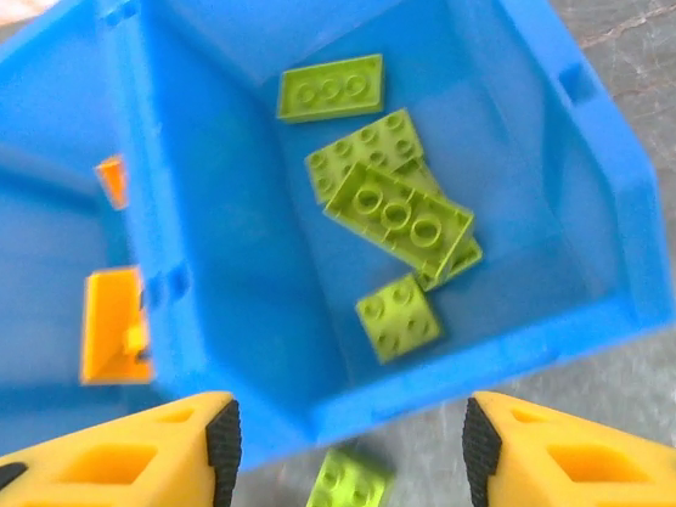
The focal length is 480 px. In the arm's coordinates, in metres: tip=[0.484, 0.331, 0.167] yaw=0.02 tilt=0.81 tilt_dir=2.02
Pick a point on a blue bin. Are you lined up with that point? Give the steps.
Blue bin: pixel (157, 65)
Going straight down, the gripper lands at: (453, 390)
Gap right in the picture ~ -0.110 m
Gap up in the picture ~ 0.135 m
Picture right, in the arm's axes = (cos(yaw), sin(yaw)) = (cos(0.02), sin(0.02)) = (1.000, 0.020)
Picture up, in the arm's axes = (-sin(yaw), cos(yaw)) = (-0.020, 1.000)
Move = gap right * picture right + gap up * picture up = -0.110 * (1.000, 0.020) + 0.135 * (-0.020, 1.000) = (-0.113, 0.133) m
New position = tip + move = (0.484, 0.331) + (-0.113, 0.133) = (0.371, 0.464) m
Length of the move = sqrt((-0.113)**2 + 0.133**2) = 0.175 m
Lined up (within 0.02 m)? 0.175 >= 0.02, so no
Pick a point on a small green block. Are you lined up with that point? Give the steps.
Small green block: pixel (347, 86)
Going straight down, the gripper lands at: (453, 390)
Gap right in the picture ~ -0.059 m
Gap up in the picture ~ 0.163 m
Picture right, in the arm's axes = (cos(yaw), sin(yaw)) = (cos(0.02), sin(0.02)) = (1.000, 0.020)
Picture up, in the arm's axes = (-sin(yaw), cos(yaw)) = (-0.020, 1.000)
Move = gap right * picture right + gap up * picture up = -0.059 * (1.000, 0.020) + 0.163 * (-0.020, 1.000) = (-0.062, 0.162) m
New position = tip + move = (0.484, 0.331) + (-0.062, 0.162) = (0.422, 0.493) m
Length of the move = sqrt((-0.062)**2 + 0.162**2) = 0.173 m
Lined up (within 0.02 m)? 0.173 >= 0.02, so no
